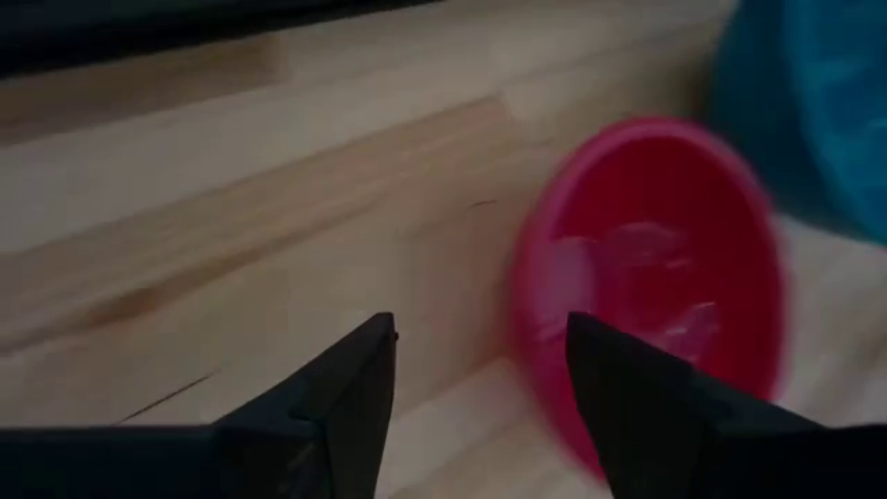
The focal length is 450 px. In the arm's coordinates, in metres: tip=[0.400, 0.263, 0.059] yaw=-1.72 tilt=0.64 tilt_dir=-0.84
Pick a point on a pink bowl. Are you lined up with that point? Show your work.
Pink bowl: at (652, 277)
Where the gripper would land if lowered vertically: (413, 327)
Offset right in the image ≈ 0.089 m
Offset up in the image ≈ 0.018 m
Image right, in the arm's axes = (cos(yaw), sin(yaw)) = (cos(-1.72), sin(-1.72)) = (-0.149, -0.989)
Image up, in the arm's axes = (-sin(yaw), cos(yaw)) = (0.989, -0.149)
Move = offset right · image right + offset up · image up = 0.089 · (-0.149, -0.989) + 0.018 · (0.989, -0.149) = (0.005, -0.091) m
Goal = tip + move = (0.400, 0.263) + (0.005, -0.091) = (0.405, 0.172) m
Length of the move = √(0.005² + (-0.091)²) = 0.091 m
Lined up (within 0.02 m)? 0.091 ≥ 0.02, so no
